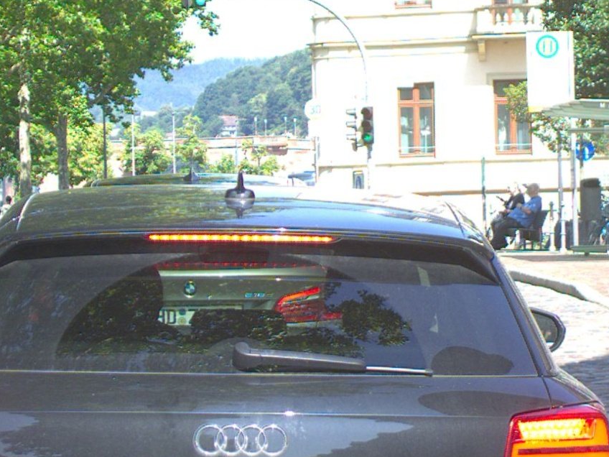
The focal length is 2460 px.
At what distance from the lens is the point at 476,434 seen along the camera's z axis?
4920mm

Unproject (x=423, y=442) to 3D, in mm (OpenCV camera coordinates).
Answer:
(236, 423, 4887)

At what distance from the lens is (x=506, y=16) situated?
67981 mm

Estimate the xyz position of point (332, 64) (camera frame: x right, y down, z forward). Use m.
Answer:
(0.76, -4.57, 68.96)

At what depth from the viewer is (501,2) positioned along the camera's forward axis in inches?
2703

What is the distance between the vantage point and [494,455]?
5140 millimetres

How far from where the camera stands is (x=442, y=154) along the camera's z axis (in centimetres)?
6914

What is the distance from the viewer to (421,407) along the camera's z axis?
4.93m

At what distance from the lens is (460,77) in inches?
2711

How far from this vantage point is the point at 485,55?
68775mm

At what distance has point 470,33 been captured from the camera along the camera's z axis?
68.8 meters
